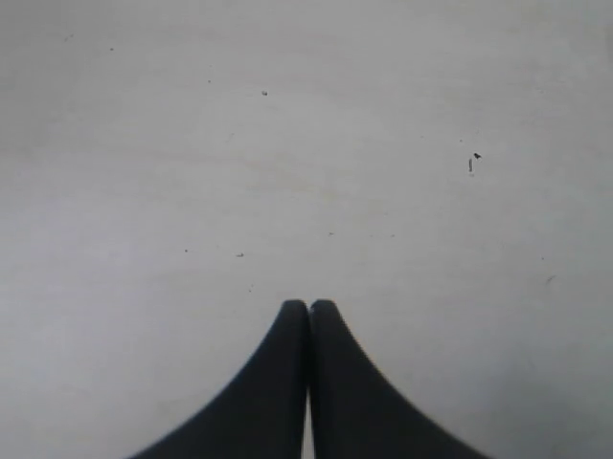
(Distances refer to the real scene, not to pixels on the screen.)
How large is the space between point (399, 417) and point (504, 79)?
30.1cm

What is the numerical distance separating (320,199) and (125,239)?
0.367ft

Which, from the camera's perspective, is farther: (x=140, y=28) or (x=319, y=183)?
(x=140, y=28)

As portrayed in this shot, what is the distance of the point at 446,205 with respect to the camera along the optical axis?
286 mm

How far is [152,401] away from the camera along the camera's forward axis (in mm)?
237

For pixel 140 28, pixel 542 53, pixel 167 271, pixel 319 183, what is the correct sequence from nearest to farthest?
1. pixel 167 271
2. pixel 319 183
3. pixel 140 28
4. pixel 542 53

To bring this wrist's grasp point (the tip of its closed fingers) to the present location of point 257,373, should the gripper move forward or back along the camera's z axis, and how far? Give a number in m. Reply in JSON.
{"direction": "back", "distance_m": 0.038}

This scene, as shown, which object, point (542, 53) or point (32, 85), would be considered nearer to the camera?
point (32, 85)

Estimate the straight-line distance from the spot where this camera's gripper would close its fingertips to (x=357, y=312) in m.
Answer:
0.15

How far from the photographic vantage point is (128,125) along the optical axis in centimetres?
28.4

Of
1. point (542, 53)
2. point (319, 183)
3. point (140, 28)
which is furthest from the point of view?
point (542, 53)

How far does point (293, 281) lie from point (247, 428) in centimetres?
19.8

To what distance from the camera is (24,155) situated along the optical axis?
27.2 centimetres

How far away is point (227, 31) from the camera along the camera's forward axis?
312 millimetres

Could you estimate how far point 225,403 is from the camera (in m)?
0.07

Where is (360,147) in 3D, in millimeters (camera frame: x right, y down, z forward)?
(35, -38, 293)

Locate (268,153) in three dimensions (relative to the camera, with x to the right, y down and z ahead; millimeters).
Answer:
(-22, -33, 287)

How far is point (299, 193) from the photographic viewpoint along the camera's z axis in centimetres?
28.0

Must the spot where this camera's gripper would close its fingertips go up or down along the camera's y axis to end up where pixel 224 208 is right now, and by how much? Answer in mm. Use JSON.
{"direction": "up", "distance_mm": 31}

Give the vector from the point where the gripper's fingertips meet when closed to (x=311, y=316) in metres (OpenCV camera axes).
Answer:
(0.000, -0.008, -0.015)

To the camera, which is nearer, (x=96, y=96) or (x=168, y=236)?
(x=168, y=236)

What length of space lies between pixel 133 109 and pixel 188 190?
0.207ft

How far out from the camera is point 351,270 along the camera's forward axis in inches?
10.54

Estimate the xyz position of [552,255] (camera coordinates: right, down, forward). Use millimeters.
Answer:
(146, 28, 281)

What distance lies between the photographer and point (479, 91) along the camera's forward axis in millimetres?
314

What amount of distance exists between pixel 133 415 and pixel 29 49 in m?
0.23

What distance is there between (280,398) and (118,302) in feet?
0.66
